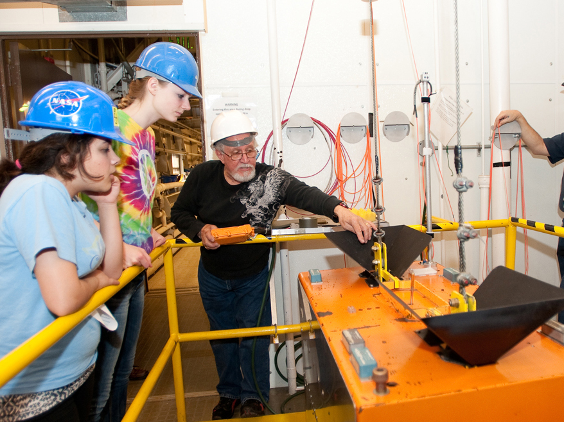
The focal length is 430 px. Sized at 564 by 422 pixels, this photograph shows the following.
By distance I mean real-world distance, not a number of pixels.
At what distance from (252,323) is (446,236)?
4.61 ft

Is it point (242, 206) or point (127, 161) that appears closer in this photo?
point (127, 161)

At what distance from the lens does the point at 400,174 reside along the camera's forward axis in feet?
9.07

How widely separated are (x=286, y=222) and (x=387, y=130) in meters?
0.90

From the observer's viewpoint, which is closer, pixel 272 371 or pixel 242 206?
pixel 242 206

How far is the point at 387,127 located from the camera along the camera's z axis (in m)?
2.72

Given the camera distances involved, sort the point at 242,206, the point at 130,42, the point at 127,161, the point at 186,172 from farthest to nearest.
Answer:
1. the point at 186,172
2. the point at 130,42
3. the point at 242,206
4. the point at 127,161

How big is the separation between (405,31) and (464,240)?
76.6 inches

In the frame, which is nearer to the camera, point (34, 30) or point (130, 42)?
point (34, 30)

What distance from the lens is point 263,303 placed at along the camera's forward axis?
243 cm

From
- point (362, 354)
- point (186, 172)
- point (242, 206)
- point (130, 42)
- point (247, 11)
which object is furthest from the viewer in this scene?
point (186, 172)

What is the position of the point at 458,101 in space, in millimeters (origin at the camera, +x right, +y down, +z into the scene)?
(937, -583, 2195)

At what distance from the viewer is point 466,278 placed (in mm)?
1144

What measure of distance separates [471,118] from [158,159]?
4.88 m

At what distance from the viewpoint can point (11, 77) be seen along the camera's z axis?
9.63 ft

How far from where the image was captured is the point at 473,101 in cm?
269

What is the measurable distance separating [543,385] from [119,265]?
1140mm

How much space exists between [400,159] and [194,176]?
4.30ft

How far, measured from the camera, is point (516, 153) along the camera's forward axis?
274 centimetres

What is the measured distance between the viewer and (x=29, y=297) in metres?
1.03

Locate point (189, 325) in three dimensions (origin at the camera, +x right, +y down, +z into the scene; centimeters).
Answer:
(-80, 101, 389)

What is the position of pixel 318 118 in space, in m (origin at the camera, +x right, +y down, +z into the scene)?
(0.24, -0.59, 2.73)

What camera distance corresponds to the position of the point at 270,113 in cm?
270
